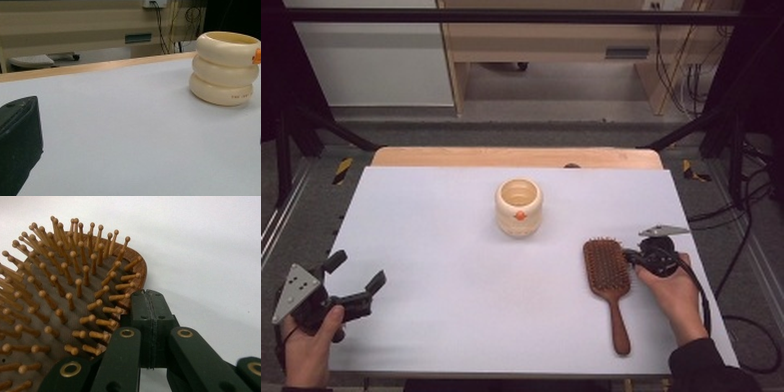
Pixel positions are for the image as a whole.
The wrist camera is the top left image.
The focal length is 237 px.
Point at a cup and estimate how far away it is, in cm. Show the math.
Pixel: (225, 67)
Edge pixels: (192, 61), (257, 75)
Apparent span = √((257 - 192)² + (75 - 61)²) = 66 px
Physical span ≈ 9.7 cm
Distance = focal length · physical span / apparent span = 237 · 9.7 / 66 = 34.8 cm
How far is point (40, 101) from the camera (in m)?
0.360
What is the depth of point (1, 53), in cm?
134.8
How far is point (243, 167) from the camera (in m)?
0.253
